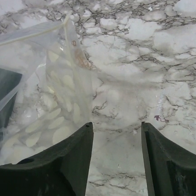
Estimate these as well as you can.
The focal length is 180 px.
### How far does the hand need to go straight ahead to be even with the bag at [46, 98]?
It's 171 millimeters.

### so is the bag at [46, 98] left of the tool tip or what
yes

